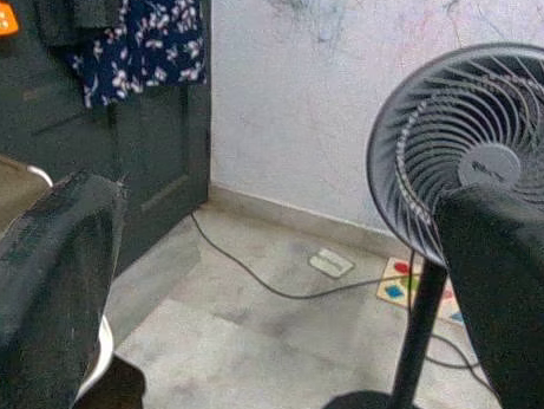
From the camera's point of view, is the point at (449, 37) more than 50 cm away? yes
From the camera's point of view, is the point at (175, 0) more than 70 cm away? yes
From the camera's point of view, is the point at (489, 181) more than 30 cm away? yes
